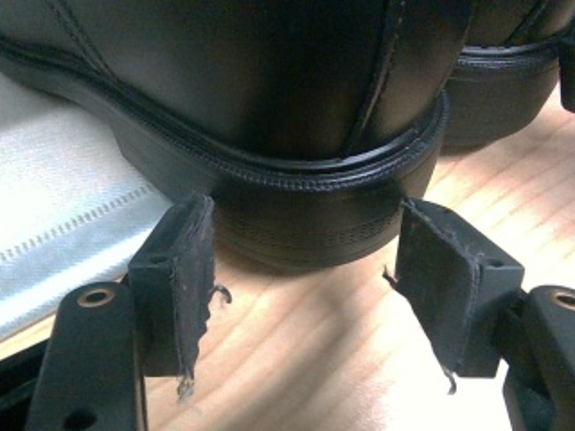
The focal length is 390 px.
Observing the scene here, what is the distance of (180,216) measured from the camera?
84 mm

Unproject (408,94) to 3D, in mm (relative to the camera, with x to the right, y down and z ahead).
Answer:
(28, -28, 91)

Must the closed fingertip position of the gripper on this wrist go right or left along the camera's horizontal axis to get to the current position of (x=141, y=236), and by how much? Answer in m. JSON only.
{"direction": "left", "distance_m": 0.053}

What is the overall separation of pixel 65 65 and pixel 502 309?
135 millimetres

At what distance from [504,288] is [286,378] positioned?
0.208 ft

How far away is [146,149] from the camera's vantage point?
0.347 feet

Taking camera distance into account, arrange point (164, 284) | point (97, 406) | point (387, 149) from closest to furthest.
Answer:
point (97, 406) → point (164, 284) → point (387, 149)

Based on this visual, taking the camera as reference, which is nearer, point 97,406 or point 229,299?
point 97,406

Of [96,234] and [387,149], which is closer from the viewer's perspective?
[387,149]

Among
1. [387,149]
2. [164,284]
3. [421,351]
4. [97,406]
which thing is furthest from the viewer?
[421,351]

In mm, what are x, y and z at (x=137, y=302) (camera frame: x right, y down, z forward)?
(-26, 15, 67)

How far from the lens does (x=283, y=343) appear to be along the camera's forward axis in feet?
0.373

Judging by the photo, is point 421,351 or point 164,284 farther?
point 421,351

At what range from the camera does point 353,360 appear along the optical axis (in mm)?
113

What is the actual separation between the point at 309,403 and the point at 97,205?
0.304 ft

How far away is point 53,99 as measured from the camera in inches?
6.06

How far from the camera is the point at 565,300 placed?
0.066 meters

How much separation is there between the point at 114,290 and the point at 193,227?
0.021m

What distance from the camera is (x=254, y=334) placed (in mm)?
114

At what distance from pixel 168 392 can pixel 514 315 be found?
86 millimetres

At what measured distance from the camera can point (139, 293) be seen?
0.066 m

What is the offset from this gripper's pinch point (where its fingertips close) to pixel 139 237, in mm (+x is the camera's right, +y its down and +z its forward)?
(-54, 1, 12)

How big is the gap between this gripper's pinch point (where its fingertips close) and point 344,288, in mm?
24

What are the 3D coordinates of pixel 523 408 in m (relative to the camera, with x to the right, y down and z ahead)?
(0.039, 0.032, 0.065)

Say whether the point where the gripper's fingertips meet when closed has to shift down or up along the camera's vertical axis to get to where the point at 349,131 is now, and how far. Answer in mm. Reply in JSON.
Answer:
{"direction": "up", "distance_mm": 26}

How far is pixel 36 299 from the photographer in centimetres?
11.1

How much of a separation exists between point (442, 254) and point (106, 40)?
99 millimetres
